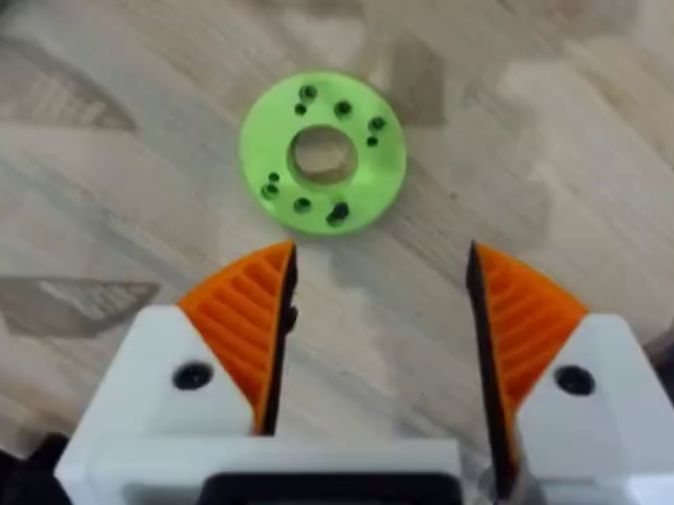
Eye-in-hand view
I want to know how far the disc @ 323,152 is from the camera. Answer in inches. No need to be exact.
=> 11in.
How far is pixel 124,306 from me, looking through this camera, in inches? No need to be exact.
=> 13in.
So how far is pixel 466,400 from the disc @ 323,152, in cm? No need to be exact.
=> 20cm.
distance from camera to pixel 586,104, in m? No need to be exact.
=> 0.27m.
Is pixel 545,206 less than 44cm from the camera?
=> Yes.
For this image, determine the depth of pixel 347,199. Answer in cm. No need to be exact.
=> 28cm.
